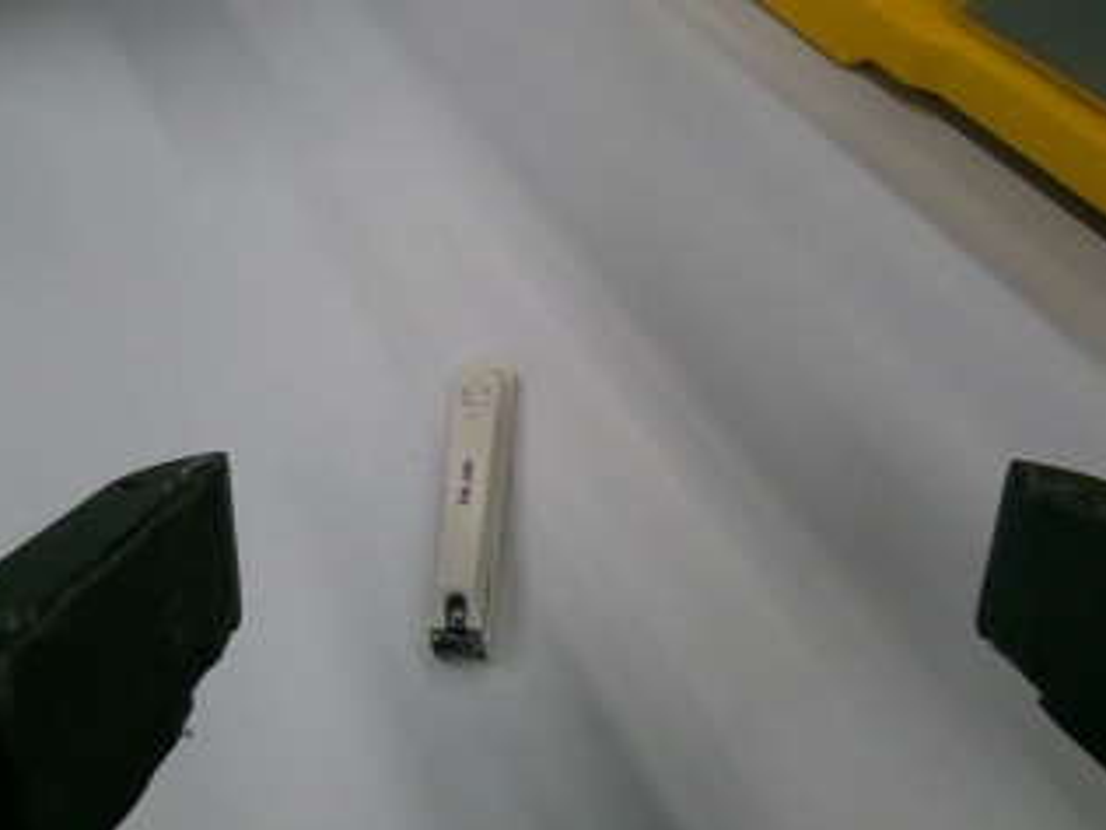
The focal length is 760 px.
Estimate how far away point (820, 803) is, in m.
0.141
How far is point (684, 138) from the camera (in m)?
0.232
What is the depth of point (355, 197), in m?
0.229
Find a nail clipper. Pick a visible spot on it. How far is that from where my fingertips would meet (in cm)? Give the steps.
Where the fingertips would meet: at (590, 478), depth ≈ 11.2 cm
Nail clipper: at (470, 513), depth ≈ 16.1 cm
Ahead = object depth − fingertip depth = 16.1 − 11.2 = 4.9 cm
Right of the fingertips ≈ -2.1 cm
Down from the fingertips ≈ 1.1 cm
Total distance = √(ahead² + right² + down²) = √(4.9² + (-2.1)² + 1.1²) = 5.4 cm
